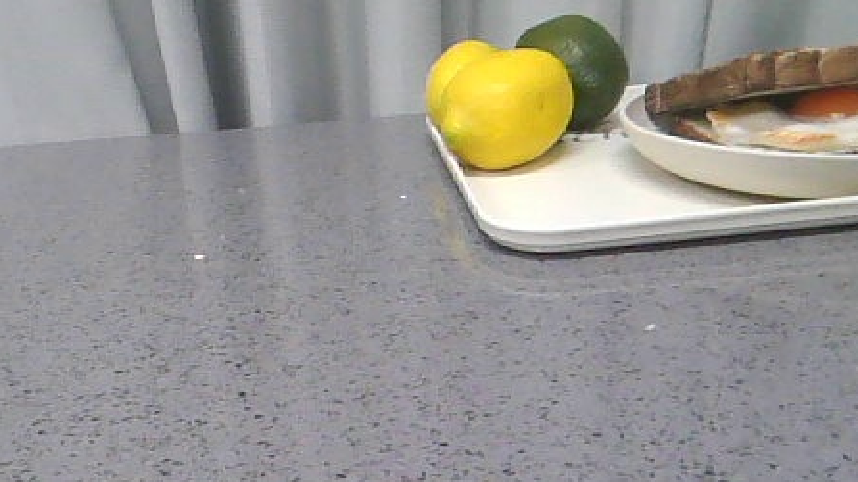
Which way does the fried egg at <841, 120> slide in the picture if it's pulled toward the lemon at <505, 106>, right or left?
Left
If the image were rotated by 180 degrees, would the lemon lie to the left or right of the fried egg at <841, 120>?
Right
